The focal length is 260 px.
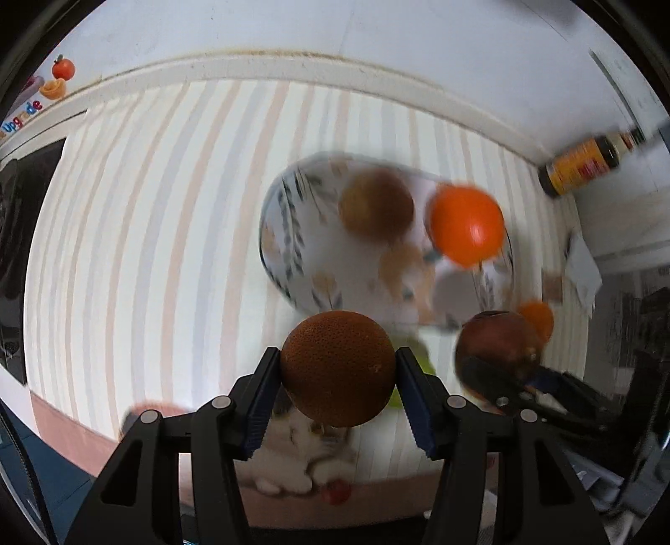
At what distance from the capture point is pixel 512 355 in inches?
4.95

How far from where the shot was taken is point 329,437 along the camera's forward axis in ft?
0.711

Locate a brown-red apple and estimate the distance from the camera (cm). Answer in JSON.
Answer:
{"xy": [376, 206], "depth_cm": 18.7}

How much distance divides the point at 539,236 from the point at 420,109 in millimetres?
262

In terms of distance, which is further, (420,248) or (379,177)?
(420,248)

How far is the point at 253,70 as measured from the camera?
0.746ft

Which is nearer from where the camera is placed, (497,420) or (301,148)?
(497,420)

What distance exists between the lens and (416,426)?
0.080m

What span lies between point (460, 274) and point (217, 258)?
245 mm

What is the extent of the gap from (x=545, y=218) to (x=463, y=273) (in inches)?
9.44

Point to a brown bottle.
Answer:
(586, 165)

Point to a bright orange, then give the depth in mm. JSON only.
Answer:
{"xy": [467, 226], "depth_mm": 192}

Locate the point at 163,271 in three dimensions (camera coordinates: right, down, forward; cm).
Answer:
(-16.5, -1.3, 20.5)

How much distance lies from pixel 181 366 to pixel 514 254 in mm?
410

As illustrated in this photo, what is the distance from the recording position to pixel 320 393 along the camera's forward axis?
3.84 inches

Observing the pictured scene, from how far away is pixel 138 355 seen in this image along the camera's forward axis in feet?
0.623

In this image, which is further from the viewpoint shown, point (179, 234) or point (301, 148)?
point (301, 148)

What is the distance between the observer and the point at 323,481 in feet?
0.684

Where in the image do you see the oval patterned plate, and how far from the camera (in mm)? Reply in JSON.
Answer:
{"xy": [293, 255], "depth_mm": 219}

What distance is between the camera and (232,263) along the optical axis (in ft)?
0.720

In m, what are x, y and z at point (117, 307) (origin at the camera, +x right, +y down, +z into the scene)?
(-0.222, 0.023, 0.190)
